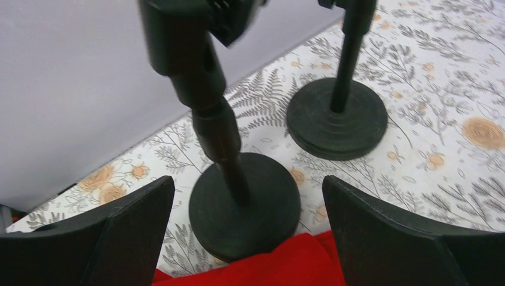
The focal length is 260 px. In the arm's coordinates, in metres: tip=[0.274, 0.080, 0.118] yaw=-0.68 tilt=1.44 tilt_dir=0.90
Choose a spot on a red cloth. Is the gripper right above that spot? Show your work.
Red cloth: pixel (302, 263)
Going straight down, the gripper lands at: (249, 177)
Gap right in the picture ≈ 0.032 m
Gap up in the picture ≈ -0.036 m
Picture right, in the arm's axes = (cos(yaw), sin(yaw)) = (cos(-0.68), sin(-0.68)) = (0.778, -0.629)
Picture up, in the arm's axes = (-sin(yaw), cos(yaw)) = (0.629, 0.778)
Move = gap right × picture right + gap up × picture up = 0.032 × (0.778, -0.629) + (-0.036) × (0.629, 0.778) = (0.002, -0.048) m
Goal = tip + move = (0.274, 0.080) + (0.002, -0.048) = (0.276, 0.032) m
Length of the move = √(0.002² + (-0.048)²) = 0.048 m
Lined up (within 0.02 m)? 0.048 ≥ 0.02, so no
